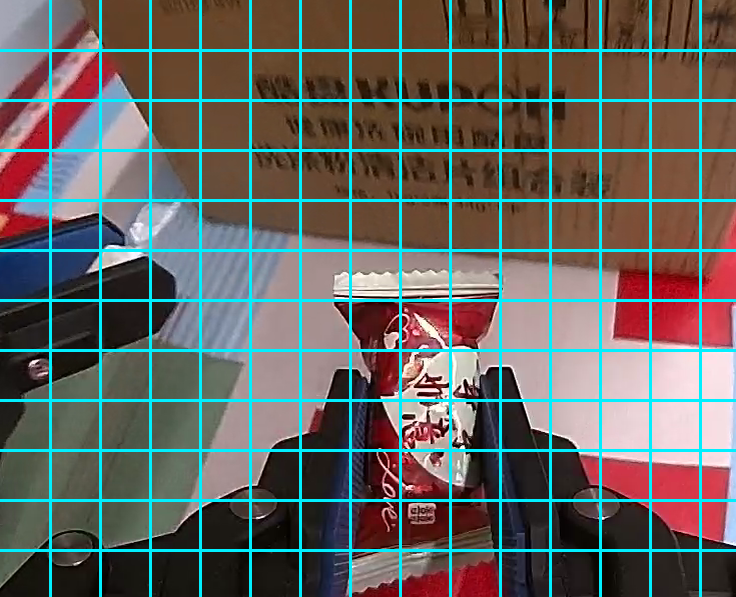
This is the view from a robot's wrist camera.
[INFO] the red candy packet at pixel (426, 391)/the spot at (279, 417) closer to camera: The red candy packet at pixel (426, 391).
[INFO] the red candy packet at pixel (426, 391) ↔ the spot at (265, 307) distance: 166 millimeters.
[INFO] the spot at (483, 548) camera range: 108 millimeters.
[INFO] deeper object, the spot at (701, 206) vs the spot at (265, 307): The spot at (265, 307).
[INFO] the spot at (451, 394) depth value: 109 millimeters.
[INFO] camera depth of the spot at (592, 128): 171 millimeters.
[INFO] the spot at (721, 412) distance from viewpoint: 192 millimeters.
